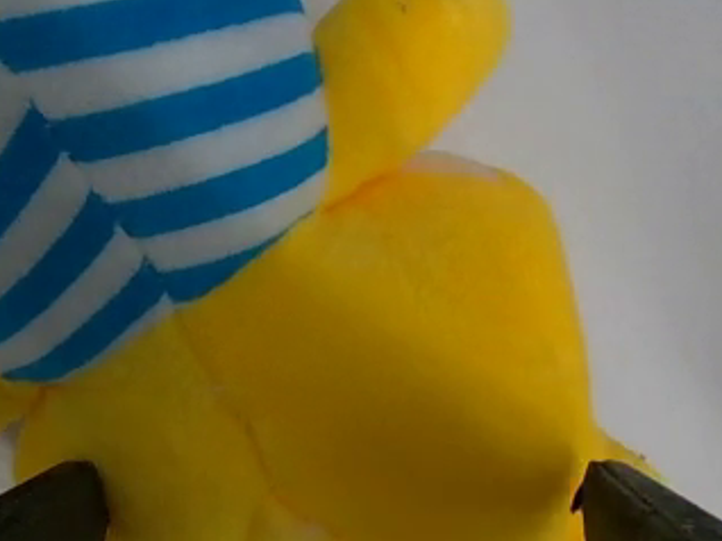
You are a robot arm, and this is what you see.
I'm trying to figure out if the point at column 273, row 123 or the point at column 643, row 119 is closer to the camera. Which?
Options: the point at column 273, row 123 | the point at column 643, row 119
the point at column 273, row 123
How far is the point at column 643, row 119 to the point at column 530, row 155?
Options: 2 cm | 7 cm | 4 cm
4 cm
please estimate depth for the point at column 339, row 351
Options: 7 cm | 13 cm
13 cm
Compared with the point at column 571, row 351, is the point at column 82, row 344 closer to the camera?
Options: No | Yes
Yes
